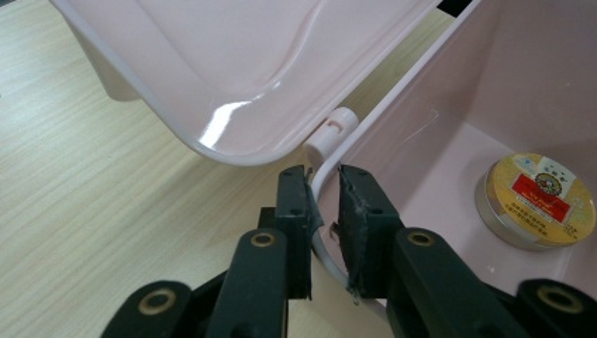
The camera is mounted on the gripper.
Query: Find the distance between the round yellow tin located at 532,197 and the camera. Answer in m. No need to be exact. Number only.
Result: 0.21
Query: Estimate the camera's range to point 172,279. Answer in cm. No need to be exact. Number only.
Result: 20
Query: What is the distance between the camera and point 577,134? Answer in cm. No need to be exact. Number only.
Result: 22
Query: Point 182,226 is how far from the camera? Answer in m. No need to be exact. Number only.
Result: 0.21
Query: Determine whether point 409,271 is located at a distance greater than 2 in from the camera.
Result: Yes.
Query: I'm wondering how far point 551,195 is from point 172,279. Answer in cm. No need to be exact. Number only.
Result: 26
